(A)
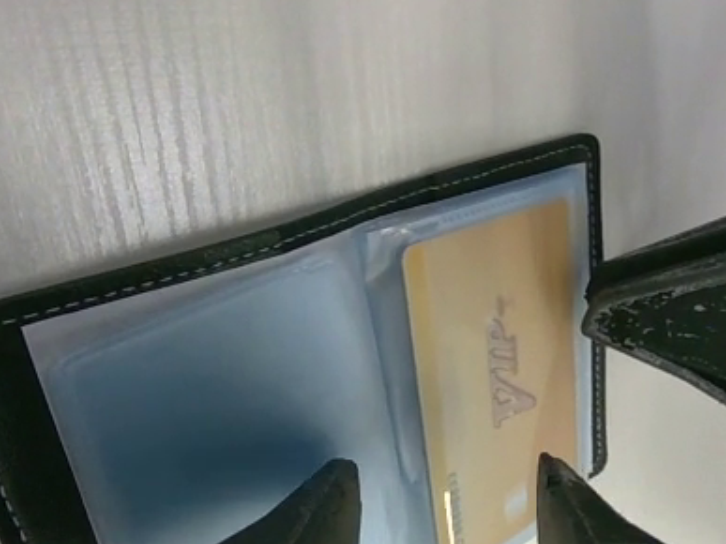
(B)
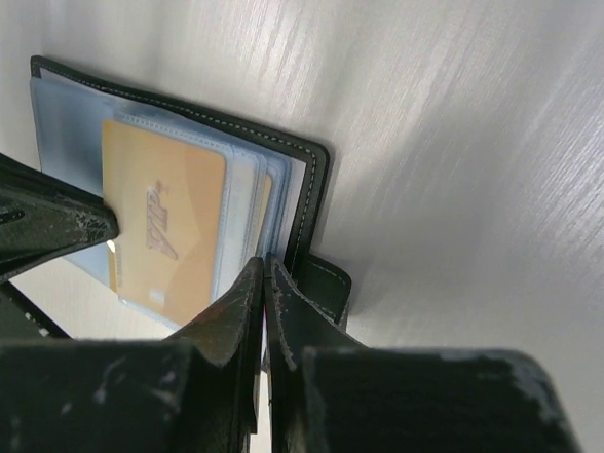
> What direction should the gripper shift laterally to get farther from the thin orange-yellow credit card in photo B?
Right.
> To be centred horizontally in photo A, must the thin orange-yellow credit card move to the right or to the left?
Left.
